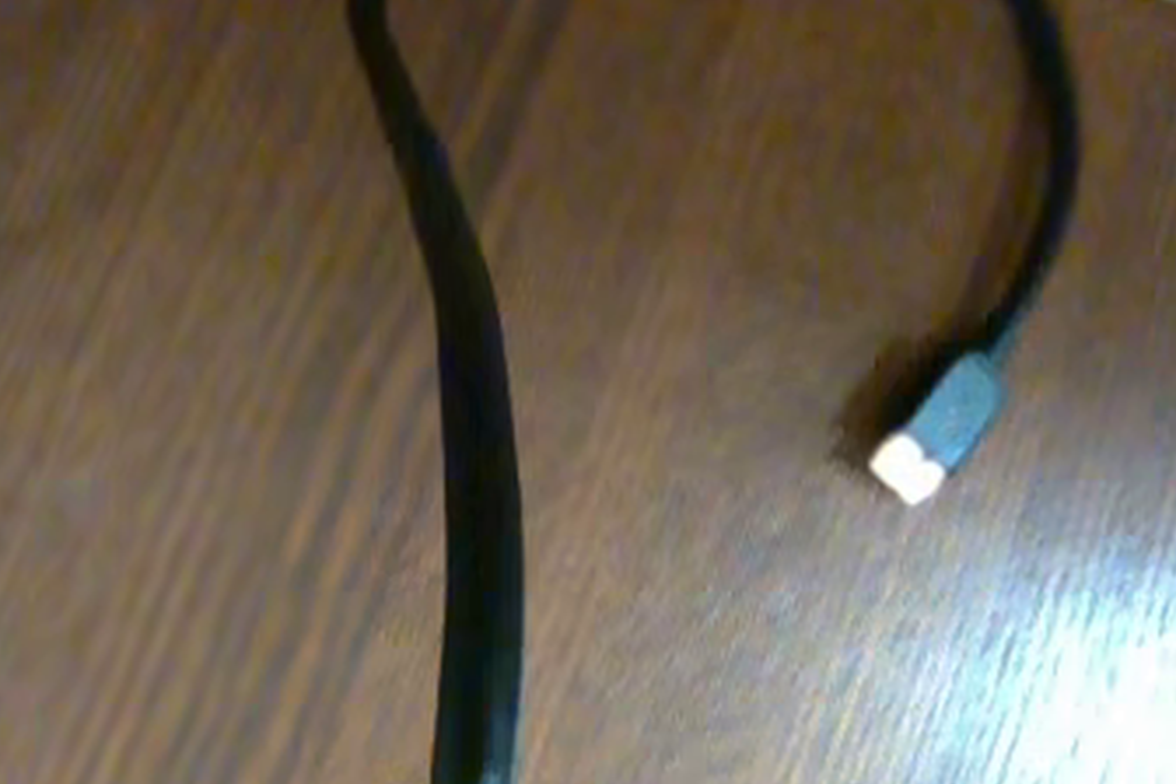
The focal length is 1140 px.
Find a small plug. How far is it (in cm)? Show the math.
Position in the image: (922, 453)
Edges: (890, 489), (996, 369)
Size in pixels = √((996 - 890)² + (489 - 369)²) = 160 px
Real size ≈ 2.8 cm
Distance = focal length × real size / size in pixels = 1140 × 2.8 / 160 = 19.9 cm
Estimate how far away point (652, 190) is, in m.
0.208
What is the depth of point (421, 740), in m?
0.192
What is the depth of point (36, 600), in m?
0.192
